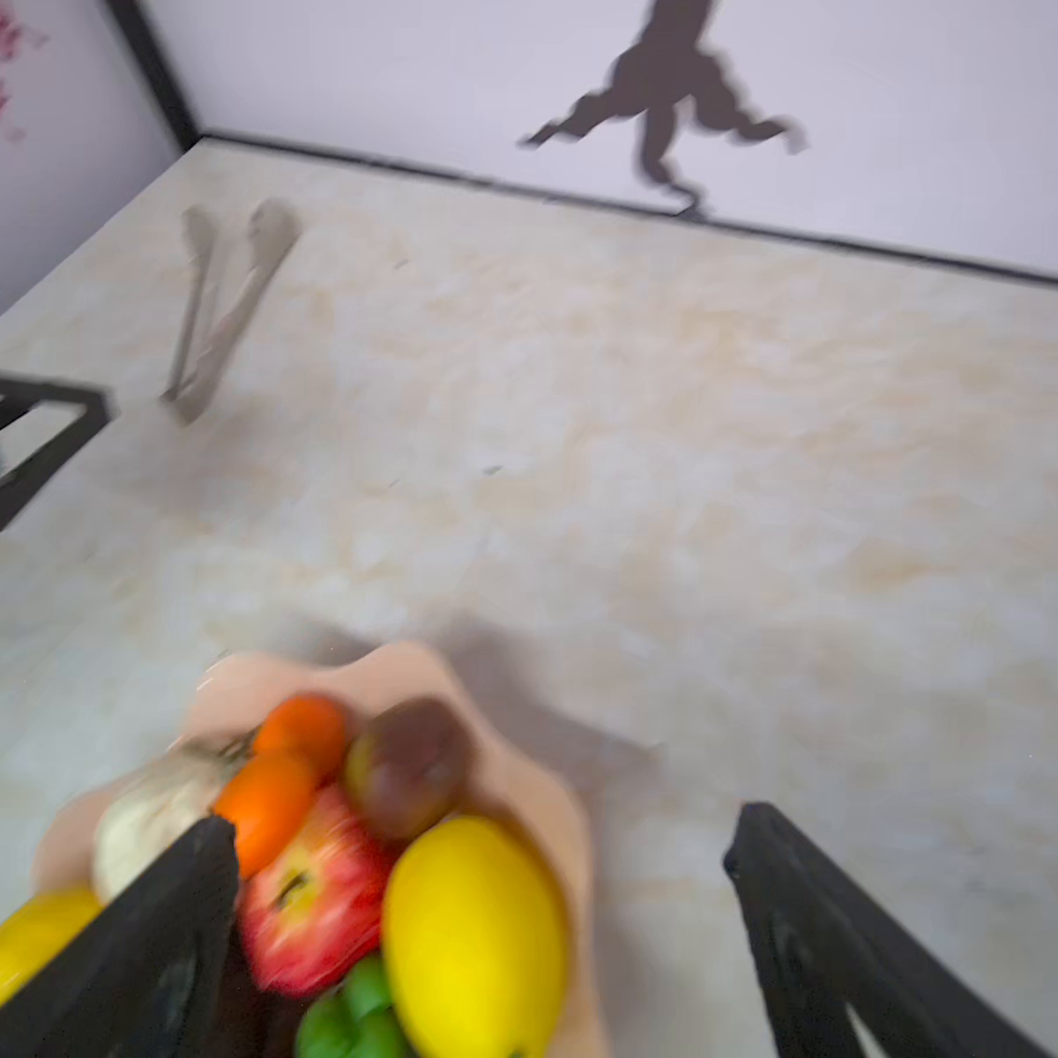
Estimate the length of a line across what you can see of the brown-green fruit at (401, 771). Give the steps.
Real size ≈ 5.5 cm
Opposite edges: (354, 803), (464, 730)
Size in pixels = √((464 - 354)² + (803 - 730)²) = 132 px
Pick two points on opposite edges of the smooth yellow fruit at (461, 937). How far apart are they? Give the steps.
Real size ≈ 6.8 cm
Opposite edges: (383, 937), (567, 937)
Size in pixels = 567 - 383 = 184 px
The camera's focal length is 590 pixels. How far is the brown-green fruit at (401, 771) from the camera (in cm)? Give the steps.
Depth = focal length · real size / size in pixels = 590 · 5.5 / 132 = 24.6 cm
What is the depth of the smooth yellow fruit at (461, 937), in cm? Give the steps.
Depth = focal length · real size / size in pixels = 590 · 6.8 / 184 = 21.8 cm
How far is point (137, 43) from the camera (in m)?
0.670
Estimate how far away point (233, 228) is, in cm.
61.8
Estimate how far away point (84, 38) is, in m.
0.642
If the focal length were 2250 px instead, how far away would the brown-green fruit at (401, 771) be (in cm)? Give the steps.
Depth = focal length · real size / size in pixels = 2250 · 5.5 / 132 = 93.8 cm
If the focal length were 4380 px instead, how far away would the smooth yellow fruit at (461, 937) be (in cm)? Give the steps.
Depth = focal length · real size / size in pixels = 4380 · 6.8 / 184 = 161.9 cm
